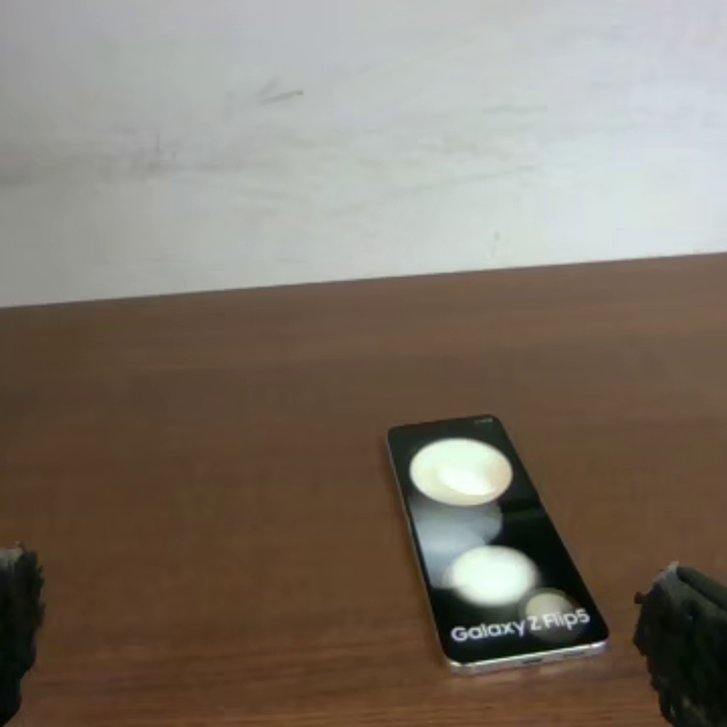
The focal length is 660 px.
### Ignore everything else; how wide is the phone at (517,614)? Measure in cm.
7.1 cm

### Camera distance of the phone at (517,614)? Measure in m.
0.282 m

